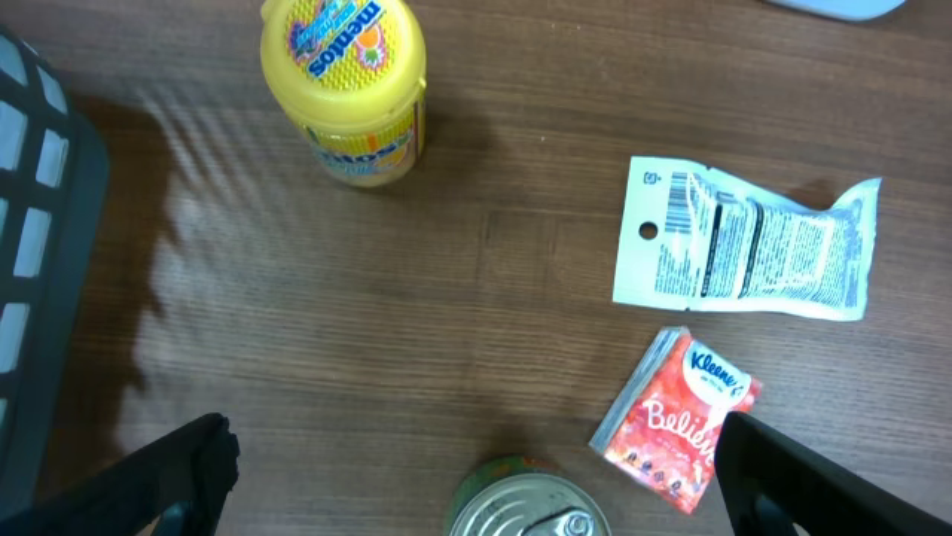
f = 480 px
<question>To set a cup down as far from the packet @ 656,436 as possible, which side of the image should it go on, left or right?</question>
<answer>Left.</answer>
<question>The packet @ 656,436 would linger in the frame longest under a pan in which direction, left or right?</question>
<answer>Right.</answer>
